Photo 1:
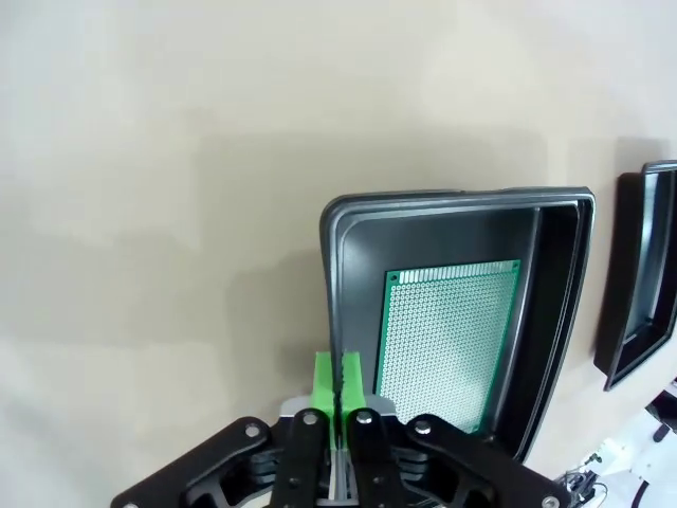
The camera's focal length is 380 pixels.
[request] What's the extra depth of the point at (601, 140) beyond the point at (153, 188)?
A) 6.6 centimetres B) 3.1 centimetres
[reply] A)
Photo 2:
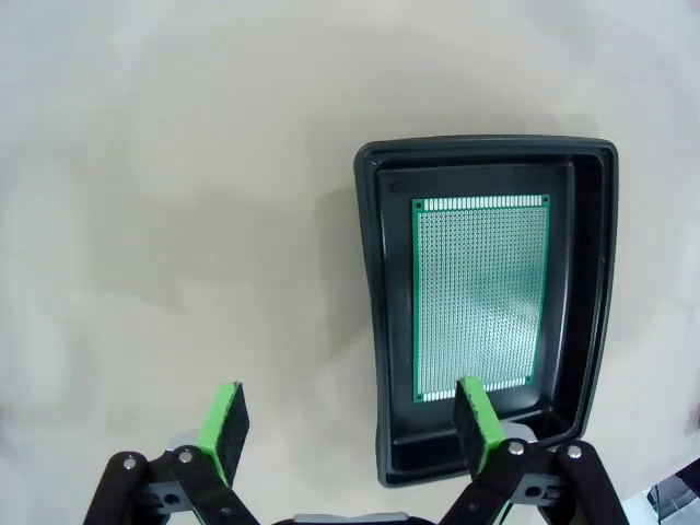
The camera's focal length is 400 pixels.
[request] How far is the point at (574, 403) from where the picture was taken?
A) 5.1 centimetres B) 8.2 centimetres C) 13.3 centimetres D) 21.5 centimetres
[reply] D)
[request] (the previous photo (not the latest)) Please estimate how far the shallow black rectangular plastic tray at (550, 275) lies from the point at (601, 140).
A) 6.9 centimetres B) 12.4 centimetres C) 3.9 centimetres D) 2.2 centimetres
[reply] B)
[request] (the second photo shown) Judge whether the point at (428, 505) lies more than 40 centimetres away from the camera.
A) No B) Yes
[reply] A)
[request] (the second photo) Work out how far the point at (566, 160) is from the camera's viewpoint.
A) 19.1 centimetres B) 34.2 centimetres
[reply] A)
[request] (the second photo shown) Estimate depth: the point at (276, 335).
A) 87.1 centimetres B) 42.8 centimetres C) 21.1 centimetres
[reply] C)
